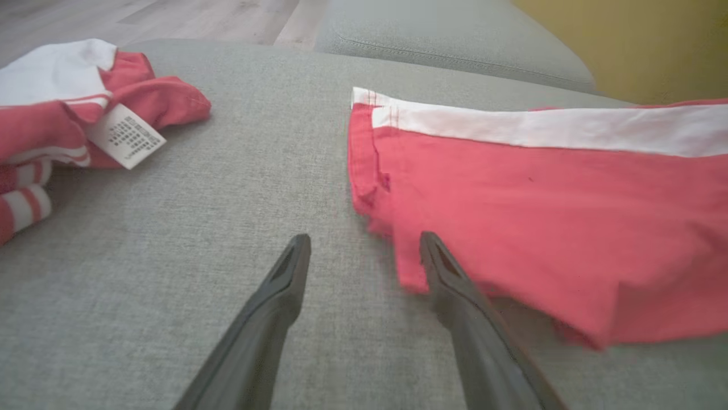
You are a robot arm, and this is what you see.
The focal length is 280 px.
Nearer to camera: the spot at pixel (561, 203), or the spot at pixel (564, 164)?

spot at pixel (561, 203)

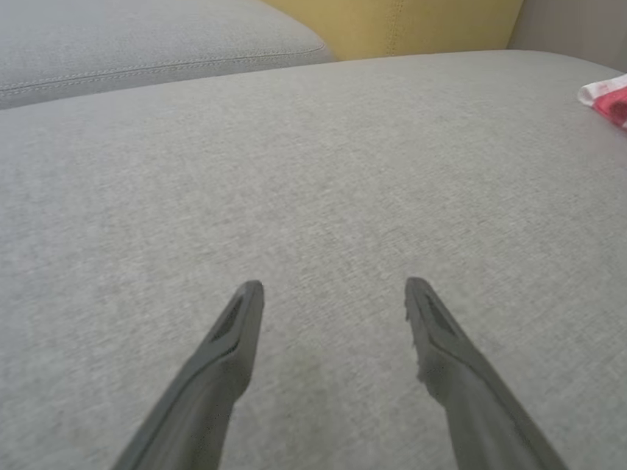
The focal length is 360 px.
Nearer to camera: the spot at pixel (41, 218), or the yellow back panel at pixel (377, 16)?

spot at pixel (41, 218)

